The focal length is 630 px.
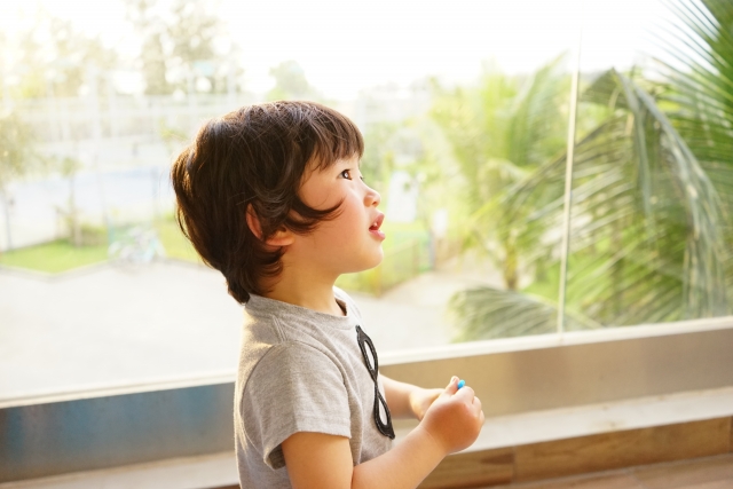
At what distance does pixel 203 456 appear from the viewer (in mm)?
1224

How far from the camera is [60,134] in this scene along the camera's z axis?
117 centimetres

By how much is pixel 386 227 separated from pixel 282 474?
3.20 feet

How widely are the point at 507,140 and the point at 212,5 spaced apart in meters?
1.53

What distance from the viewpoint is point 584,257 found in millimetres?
1588

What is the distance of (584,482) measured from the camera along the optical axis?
4.17ft

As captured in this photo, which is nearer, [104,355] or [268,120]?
[268,120]

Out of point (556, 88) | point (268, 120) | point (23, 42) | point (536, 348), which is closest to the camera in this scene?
point (268, 120)

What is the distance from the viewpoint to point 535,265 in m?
2.09

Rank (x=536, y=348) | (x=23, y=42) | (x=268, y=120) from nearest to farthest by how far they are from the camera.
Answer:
(x=268, y=120) → (x=23, y=42) → (x=536, y=348)

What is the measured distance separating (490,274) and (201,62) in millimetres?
1369

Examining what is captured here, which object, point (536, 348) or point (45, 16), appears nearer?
point (45, 16)

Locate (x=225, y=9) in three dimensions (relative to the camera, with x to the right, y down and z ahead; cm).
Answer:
(-28, -47, 126)

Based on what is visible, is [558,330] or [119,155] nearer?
[119,155]

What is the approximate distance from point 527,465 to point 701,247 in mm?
695

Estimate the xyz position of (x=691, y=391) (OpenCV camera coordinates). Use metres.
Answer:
(0.75, 0.34, 1.46)

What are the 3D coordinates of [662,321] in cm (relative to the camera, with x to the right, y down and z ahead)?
(72, 19, 153)

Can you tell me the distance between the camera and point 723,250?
1.53m

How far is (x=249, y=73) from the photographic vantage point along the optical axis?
1.29 meters

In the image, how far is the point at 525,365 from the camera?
1379 millimetres

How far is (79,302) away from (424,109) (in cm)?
110

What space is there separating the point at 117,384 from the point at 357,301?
606mm

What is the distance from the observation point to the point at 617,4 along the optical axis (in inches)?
54.6
